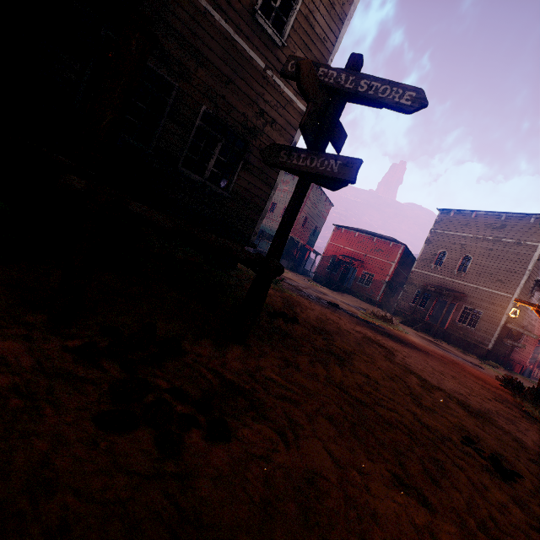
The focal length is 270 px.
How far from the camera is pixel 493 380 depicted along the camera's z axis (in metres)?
9.80

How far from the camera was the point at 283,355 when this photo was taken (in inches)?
114

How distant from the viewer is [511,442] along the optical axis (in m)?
3.44

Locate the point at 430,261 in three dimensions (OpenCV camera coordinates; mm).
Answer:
(14632, -806, 24578)

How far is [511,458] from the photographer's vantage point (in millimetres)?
2820

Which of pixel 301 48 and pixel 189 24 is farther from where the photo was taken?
pixel 301 48

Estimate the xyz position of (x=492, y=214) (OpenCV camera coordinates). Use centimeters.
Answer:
(1791, -445, 2175)

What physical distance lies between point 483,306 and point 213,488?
82.5ft

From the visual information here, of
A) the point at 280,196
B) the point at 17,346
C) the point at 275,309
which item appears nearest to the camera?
the point at 17,346

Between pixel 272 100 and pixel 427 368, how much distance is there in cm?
754

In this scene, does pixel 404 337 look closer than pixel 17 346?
No

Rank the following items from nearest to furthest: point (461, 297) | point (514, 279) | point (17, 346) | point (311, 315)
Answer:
point (17, 346) < point (311, 315) < point (514, 279) < point (461, 297)

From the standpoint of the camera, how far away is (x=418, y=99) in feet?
8.98

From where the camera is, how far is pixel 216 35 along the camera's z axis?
575 centimetres

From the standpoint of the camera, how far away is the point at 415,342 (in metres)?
11.6

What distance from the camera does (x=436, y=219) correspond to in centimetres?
2538

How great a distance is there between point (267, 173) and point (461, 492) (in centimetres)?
716

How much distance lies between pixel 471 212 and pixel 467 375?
2046cm

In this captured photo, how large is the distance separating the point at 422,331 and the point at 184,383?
2308cm

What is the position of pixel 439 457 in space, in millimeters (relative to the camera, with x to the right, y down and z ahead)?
(1360, 1509, 2170)

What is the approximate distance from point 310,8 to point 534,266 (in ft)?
73.1

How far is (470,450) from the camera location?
101 inches

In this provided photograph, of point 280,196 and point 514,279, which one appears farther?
point 280,196
